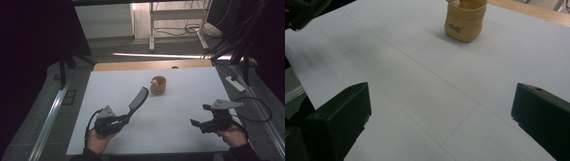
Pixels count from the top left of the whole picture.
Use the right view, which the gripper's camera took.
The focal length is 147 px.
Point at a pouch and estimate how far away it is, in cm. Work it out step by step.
Pixel: (464, 20)
Edges: (445, 18), (481, 21)
Span in the image = sqrt((481 - 445)^2 + (21 - 18)^2) = 36 px
True span: about 7.6 cm
Distance = focal length * true span / span in the image = 147 * 7.6 / 36 = 31.0 cm
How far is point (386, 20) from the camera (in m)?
0.422
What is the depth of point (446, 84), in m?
0.268
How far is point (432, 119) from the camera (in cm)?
23.1
